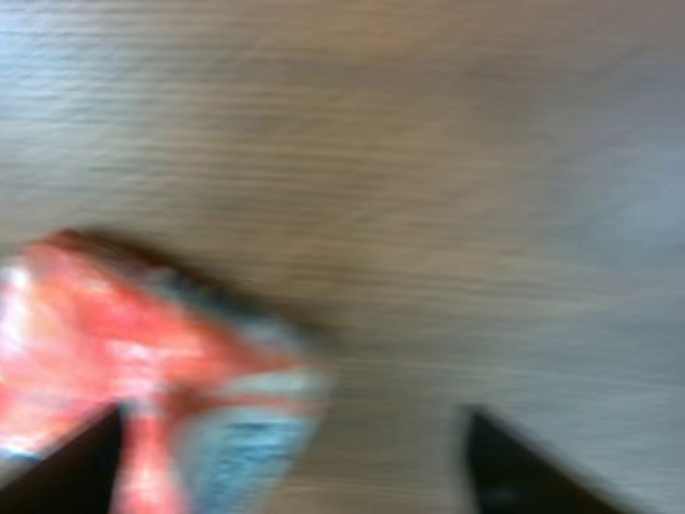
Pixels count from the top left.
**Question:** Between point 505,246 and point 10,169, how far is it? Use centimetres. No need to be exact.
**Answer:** About 13 centimetres.

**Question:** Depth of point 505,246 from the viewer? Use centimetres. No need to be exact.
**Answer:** Estimated at 12 centimetres.

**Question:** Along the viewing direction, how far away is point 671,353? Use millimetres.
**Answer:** Close to 138 millimetres.

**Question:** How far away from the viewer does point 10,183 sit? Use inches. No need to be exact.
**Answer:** I'd estimate 4 inches.

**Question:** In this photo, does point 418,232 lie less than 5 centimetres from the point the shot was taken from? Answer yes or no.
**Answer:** no

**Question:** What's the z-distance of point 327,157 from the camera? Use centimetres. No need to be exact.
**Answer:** Close to 11 centimetres.

